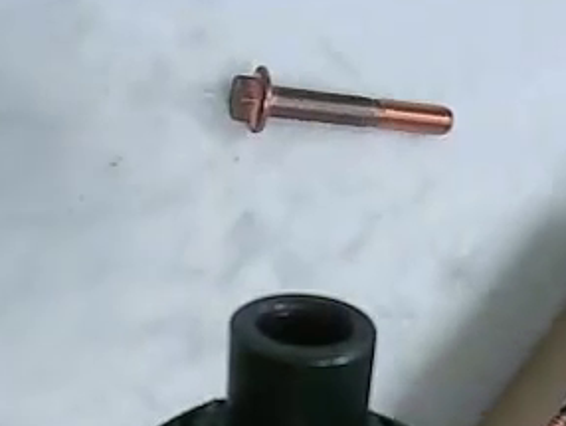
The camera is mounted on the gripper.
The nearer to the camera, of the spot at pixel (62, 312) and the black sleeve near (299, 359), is the black sleeve near (299, 359).
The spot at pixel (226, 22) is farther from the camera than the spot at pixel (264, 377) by 17.6 centimetres.
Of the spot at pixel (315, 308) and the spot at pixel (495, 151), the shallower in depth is the spot at pixel (315, 308).
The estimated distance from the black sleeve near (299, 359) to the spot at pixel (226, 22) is 19.6 centimetres.
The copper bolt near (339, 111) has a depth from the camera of 28.1 centimetres.
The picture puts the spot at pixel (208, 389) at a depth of 25.6 centimetres.
